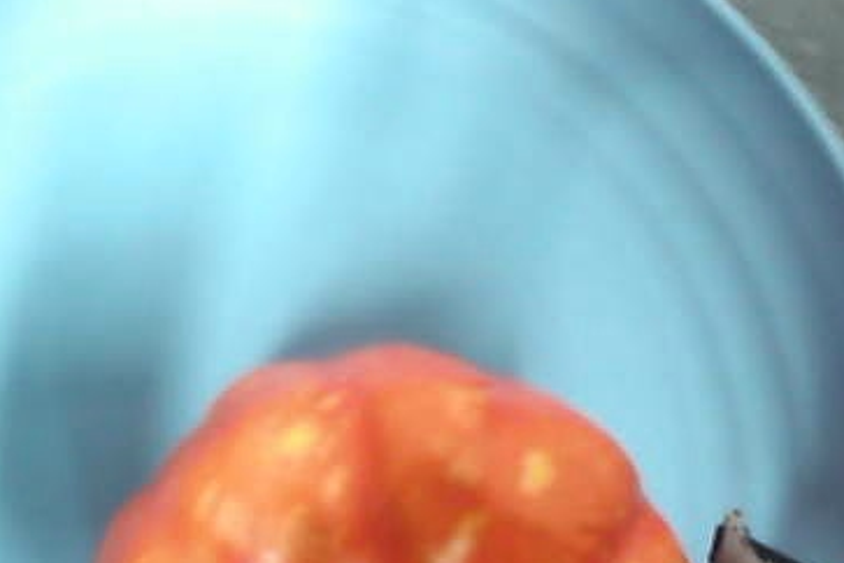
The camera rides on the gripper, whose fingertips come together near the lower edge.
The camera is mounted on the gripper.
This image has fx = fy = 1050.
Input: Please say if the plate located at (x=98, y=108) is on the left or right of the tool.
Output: left
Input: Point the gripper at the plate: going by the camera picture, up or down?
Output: up
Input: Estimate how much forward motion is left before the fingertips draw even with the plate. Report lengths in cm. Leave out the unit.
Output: 5.0
